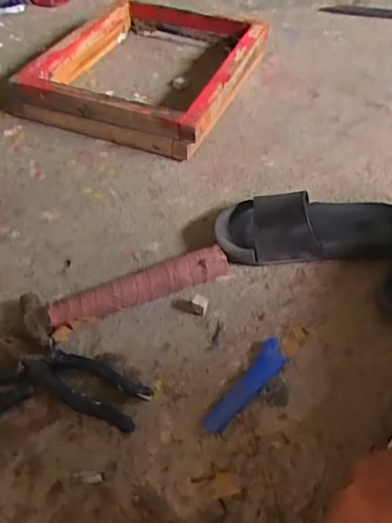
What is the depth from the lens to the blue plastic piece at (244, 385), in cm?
57.0
